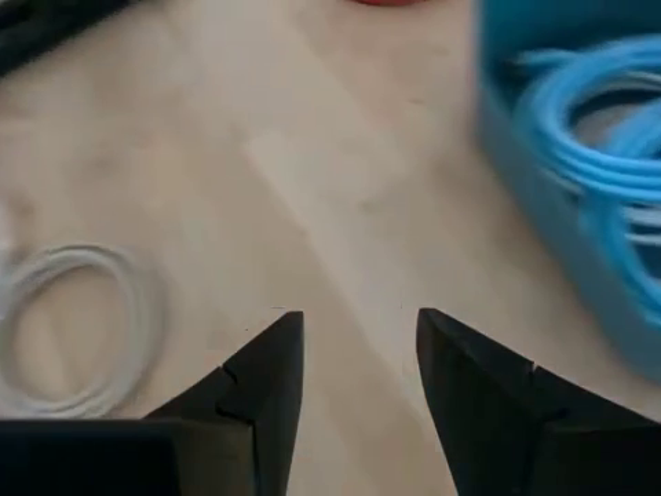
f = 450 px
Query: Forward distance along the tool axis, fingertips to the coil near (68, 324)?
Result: 19.2 cm
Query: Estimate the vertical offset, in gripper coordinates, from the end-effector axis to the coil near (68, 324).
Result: Down: 11.0 cm
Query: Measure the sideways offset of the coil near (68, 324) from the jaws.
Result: Left: 19.5 cm
